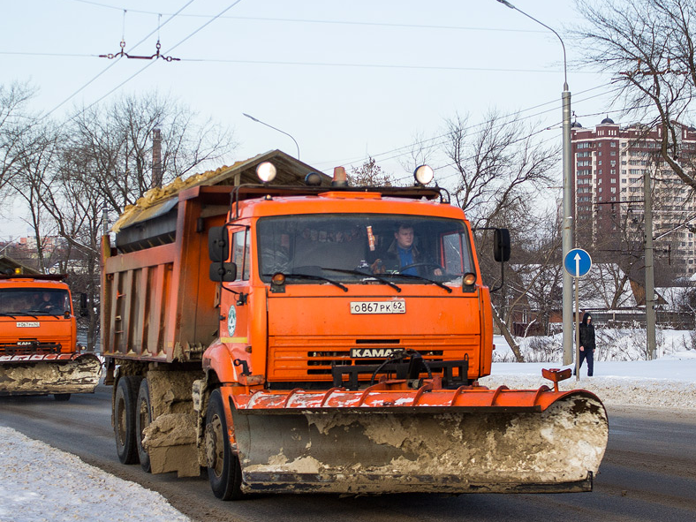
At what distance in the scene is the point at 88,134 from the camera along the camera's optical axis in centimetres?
4616

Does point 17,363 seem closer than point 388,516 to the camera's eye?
No

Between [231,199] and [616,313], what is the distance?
217 ft

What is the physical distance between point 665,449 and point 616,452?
765 mm

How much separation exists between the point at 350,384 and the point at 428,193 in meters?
2.75

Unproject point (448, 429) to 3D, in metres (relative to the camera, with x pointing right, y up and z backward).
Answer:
(0.72, -1.21, -7.27)

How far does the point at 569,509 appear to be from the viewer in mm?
7927

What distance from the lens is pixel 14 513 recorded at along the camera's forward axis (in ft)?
23.7

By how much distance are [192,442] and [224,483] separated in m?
2.01

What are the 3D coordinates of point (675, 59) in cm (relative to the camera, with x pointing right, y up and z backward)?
(936, 577, -2866)

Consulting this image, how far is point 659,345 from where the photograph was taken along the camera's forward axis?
133 ft

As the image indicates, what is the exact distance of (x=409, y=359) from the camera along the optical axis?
778 cm

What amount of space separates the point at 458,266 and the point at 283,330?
165 centimetres

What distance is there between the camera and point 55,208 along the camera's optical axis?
4991 cm

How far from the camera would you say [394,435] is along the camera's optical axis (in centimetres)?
729

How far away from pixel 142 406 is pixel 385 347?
4.21 m

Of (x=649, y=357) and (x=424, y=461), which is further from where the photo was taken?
(x=649, y=357)

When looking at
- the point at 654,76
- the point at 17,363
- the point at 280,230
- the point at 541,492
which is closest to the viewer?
the point at 541,492

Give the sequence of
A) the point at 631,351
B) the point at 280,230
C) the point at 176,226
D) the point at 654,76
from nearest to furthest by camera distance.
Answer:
the point at 280,230 → the point at 176,226 → the point at 654,76 → the point at 631,351

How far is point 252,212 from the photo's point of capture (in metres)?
8.42

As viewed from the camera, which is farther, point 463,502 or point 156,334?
point 156,334

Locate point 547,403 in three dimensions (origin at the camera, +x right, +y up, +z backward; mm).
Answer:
(1379, -984, -6998)

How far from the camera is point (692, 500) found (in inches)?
322
